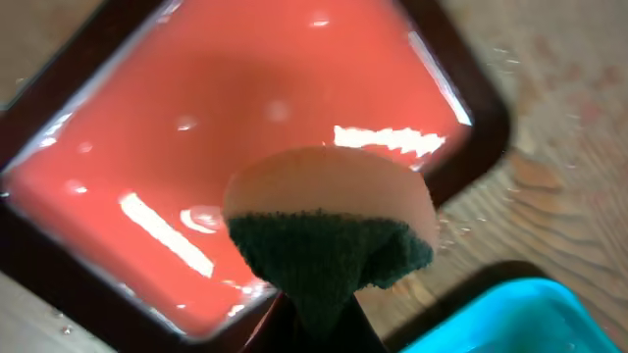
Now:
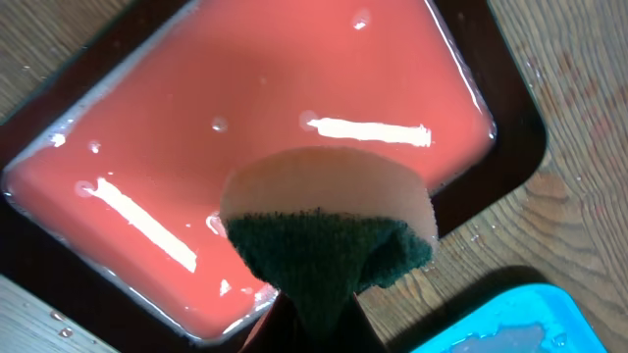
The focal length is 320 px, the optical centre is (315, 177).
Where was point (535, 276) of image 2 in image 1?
[532, 270]
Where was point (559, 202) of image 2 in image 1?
[553, 193]
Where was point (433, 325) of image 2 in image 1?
[427, 323]
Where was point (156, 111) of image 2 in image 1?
[136, 113]
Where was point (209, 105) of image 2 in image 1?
[185, 106]
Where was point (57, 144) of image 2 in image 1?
[48, 148]
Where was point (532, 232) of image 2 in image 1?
[525, 225]
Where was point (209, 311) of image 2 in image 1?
[198, 308]
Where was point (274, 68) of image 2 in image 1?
[243, 67]
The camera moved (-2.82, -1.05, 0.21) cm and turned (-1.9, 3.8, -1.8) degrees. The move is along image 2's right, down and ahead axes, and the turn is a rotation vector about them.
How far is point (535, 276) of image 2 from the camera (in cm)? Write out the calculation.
Same point in image 1: (532, 270)
Lens distortion: small
With the camera's turn undone = (532, 270) rotated by (1.9, -3.8, 1.8) degrees = (498, 261)
Shift in x = 498 - 535 = -37 px
Pixels from centre = 498 - 315 = 183 px
Depth = (focal length * move right - pixels from centre * move ahead) / shift = (320 * (-2.82) - 183 * 0.21) / (-37) = (-902.4 - 38.43) / (-37) = -940.83 / (-37) = 25.4 cm
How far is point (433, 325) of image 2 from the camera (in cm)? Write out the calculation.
Same point in image 1: (427, 323)
Lens distortion: small
With the camera's turn undone = (427, 323) rotated by (1.9, -3.8, 1.8) degrees = (398, 311)
Shift in x = 398 - 433 = -35 px
Pixels from centre = 398 - 315 = 83 px
Depth = (focal length * move right - pixels from centre * move ahead) / shift = (320 * (-2.82) - 83 * 0.21) / (-35) = (-902.4 - 17.43) / (-35) = -919.83 / (-35) = 26.3 cm
